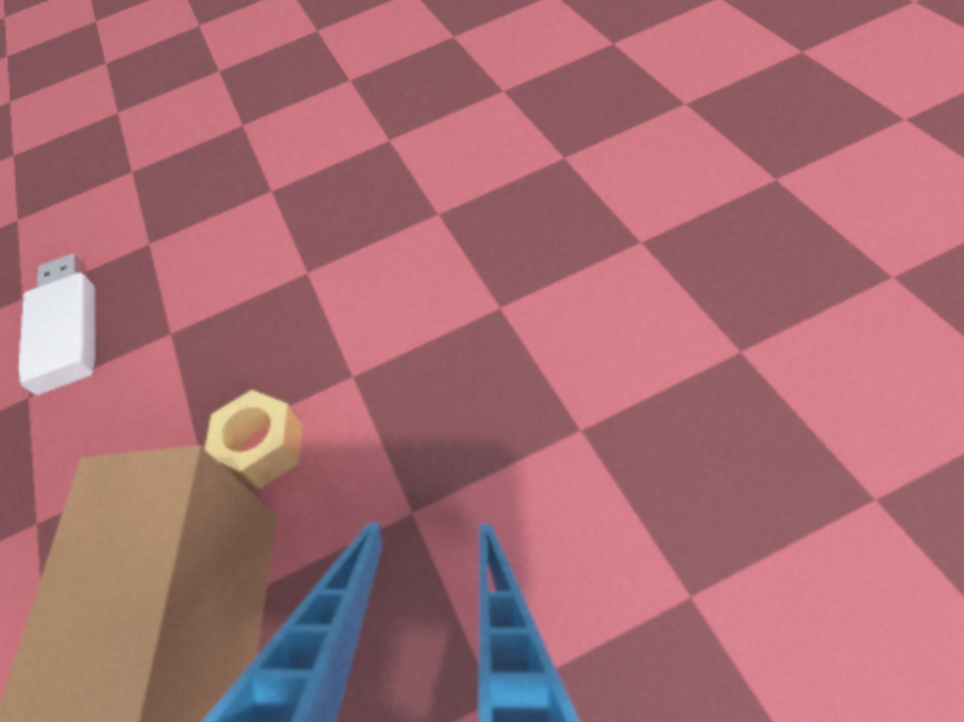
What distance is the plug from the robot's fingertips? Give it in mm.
It measures 132 millimeters.
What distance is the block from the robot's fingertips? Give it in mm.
It measures 54 millimeters.
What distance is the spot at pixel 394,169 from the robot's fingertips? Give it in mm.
It measures 130 millimeters.
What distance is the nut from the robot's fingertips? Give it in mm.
It measures 59 millimeters.
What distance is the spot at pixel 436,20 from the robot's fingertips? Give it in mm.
It measures 215 millimeters.
